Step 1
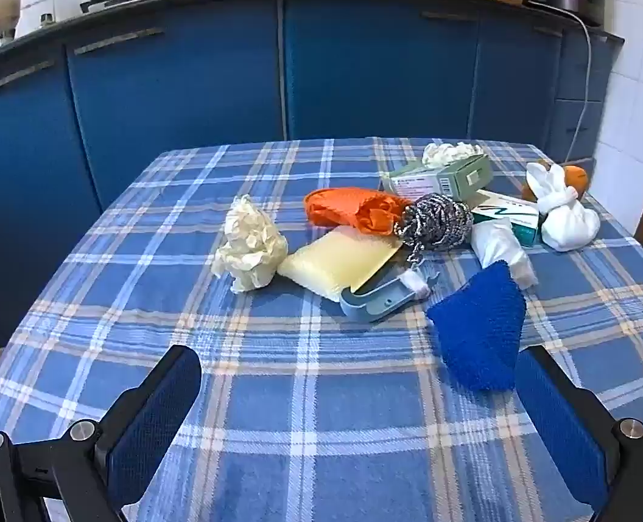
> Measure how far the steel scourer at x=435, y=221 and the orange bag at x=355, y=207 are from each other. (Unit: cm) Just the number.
5.8
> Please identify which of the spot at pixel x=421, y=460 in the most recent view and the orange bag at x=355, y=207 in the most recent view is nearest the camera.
spot at pixel x=421, y=460 in the most recent view
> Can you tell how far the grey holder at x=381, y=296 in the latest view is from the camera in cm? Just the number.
24.0
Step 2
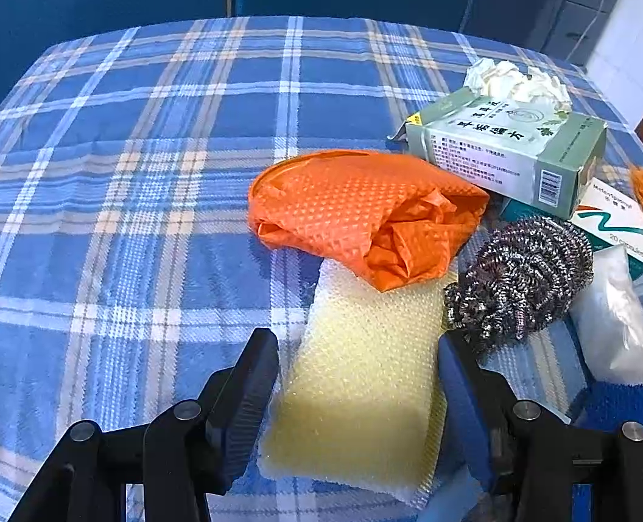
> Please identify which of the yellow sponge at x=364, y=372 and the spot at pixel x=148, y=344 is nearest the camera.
yellow sponge at x=364, y=372
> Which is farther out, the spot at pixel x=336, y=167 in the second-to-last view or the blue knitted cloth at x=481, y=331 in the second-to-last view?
spot at pixel x=336, y=167 in the second-to-last view
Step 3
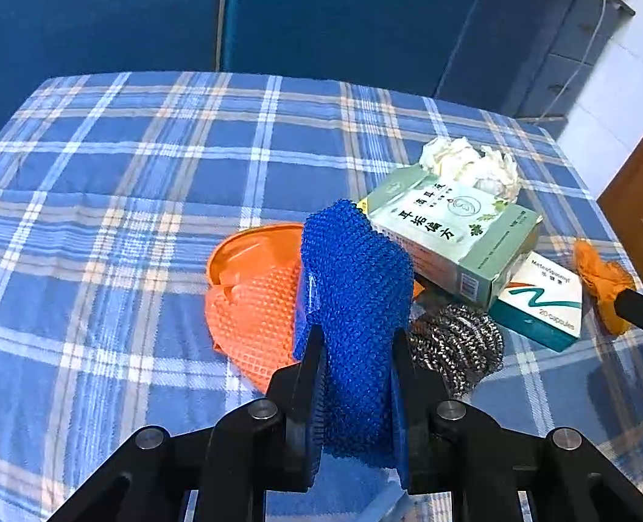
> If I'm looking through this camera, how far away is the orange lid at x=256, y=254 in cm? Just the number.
17.2
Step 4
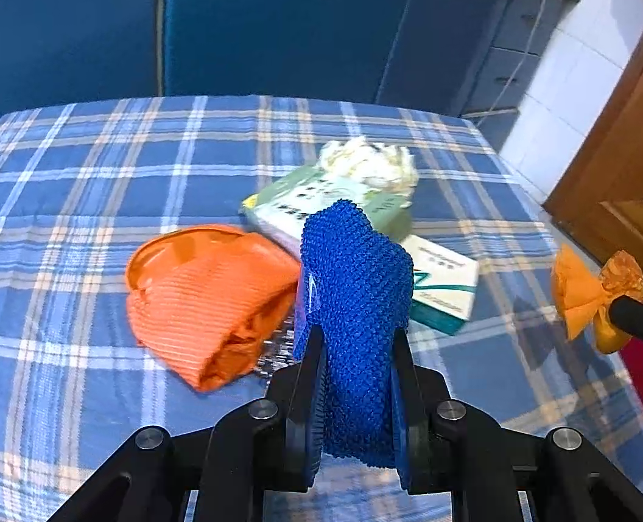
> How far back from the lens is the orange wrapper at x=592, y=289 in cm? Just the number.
17.2
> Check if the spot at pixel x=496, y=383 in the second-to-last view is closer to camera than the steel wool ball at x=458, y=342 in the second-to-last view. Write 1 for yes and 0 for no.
0
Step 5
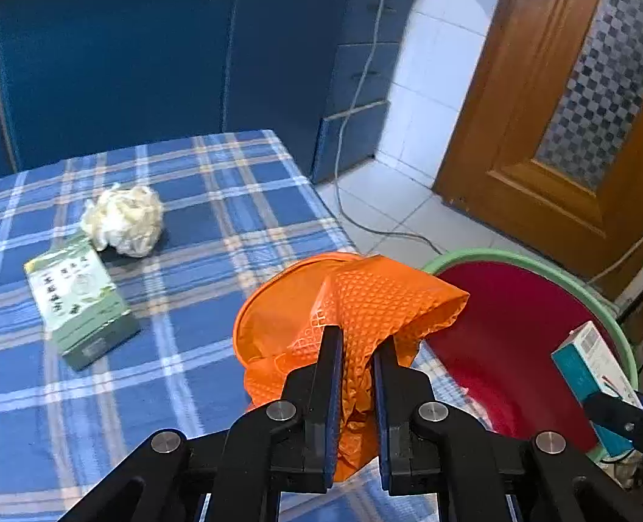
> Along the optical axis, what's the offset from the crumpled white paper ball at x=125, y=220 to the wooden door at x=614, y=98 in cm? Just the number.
56.2
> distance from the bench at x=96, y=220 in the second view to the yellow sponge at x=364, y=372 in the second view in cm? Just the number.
13.9
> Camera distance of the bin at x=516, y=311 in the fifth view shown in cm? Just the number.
39.9
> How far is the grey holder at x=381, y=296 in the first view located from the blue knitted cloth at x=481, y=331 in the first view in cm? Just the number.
7.7
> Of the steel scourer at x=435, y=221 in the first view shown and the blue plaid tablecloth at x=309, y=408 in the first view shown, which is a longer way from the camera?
steel scourer
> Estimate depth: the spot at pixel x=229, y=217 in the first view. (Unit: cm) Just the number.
23.3
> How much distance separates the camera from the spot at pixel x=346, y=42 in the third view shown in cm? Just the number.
53.5
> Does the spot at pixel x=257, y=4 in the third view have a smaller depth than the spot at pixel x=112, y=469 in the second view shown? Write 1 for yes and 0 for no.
0
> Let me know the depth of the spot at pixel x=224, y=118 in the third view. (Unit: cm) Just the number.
27.1
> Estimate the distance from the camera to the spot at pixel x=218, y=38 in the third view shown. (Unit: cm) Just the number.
44.0
